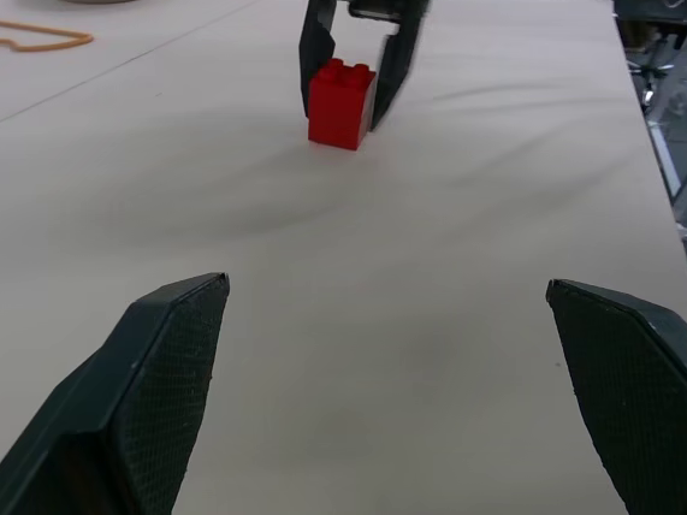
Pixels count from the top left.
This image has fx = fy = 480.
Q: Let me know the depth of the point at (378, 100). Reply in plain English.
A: The depth is 289 mm.
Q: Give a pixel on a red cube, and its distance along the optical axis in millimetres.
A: (339, 102), 280 mm
